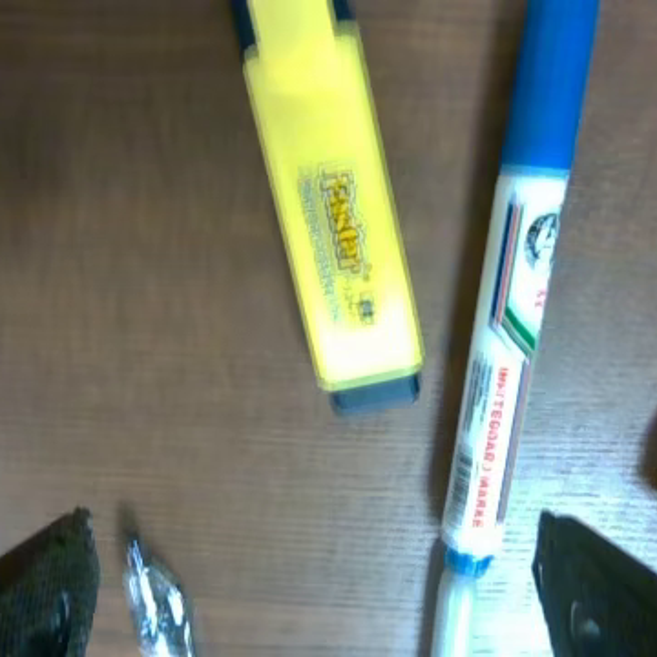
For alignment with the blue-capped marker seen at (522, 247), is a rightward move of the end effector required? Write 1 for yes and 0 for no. 1
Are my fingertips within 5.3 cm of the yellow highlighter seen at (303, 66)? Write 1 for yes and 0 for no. 0
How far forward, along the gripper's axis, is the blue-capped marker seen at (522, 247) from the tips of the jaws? 2.1 in.
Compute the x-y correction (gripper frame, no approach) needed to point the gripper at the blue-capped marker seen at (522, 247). Right: 1.7 in, up: 1.3 in.
